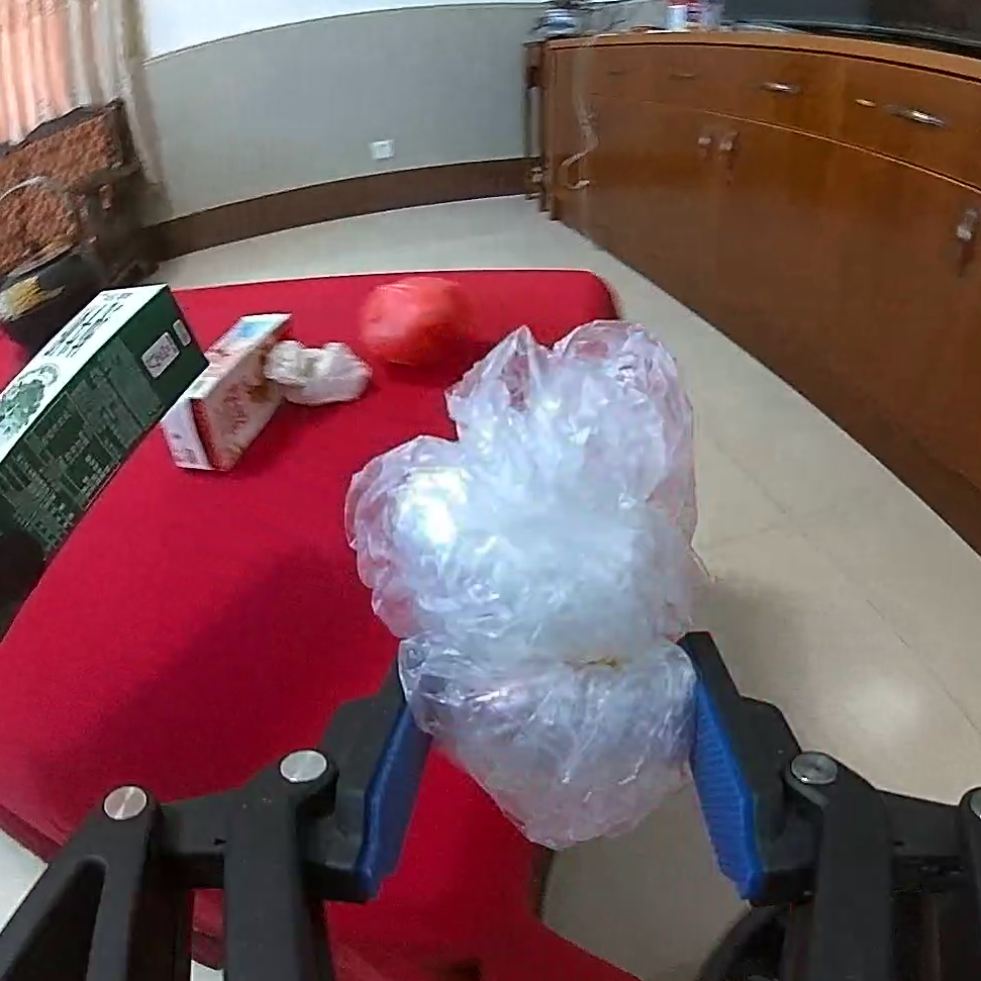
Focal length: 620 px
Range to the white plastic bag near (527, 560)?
9.4 cm.

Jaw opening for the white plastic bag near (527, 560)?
5.7 cm.

